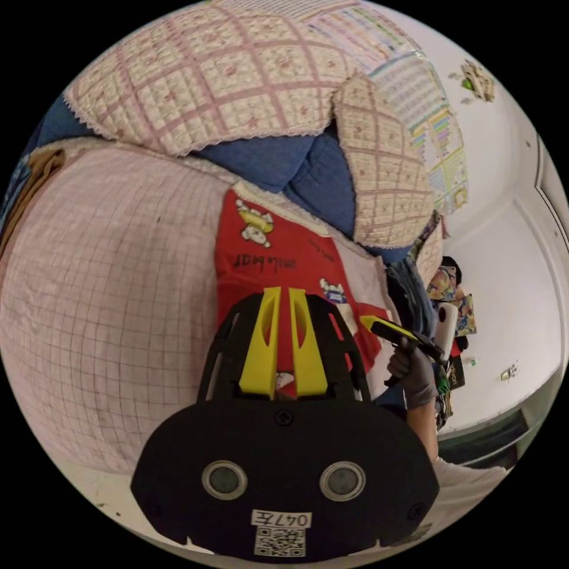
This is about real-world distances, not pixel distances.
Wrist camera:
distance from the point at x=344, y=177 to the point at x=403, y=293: 64.3cm
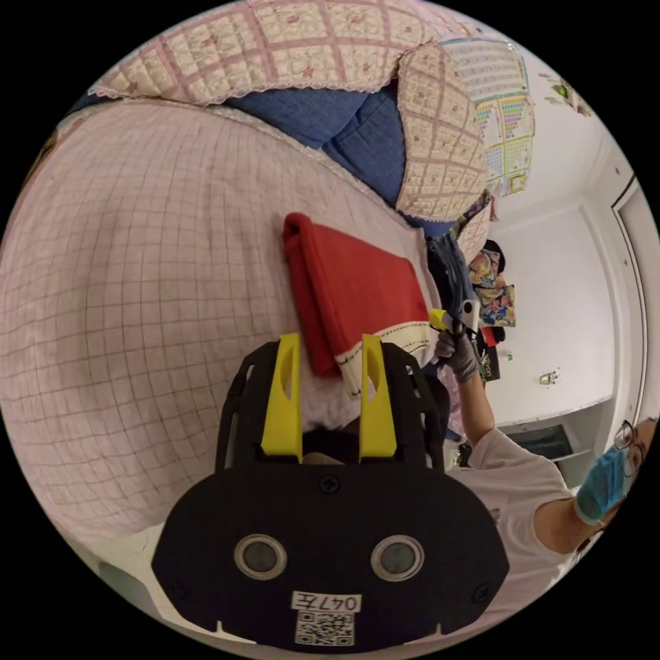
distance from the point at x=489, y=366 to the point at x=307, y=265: 301.7cm
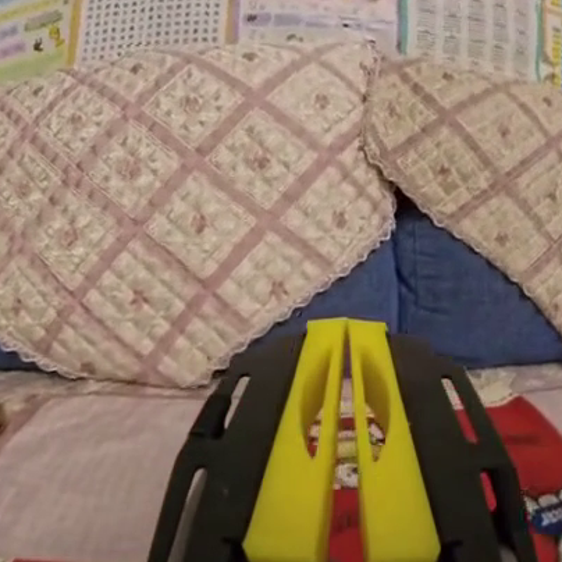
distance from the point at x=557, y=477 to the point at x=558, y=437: 9.4cm
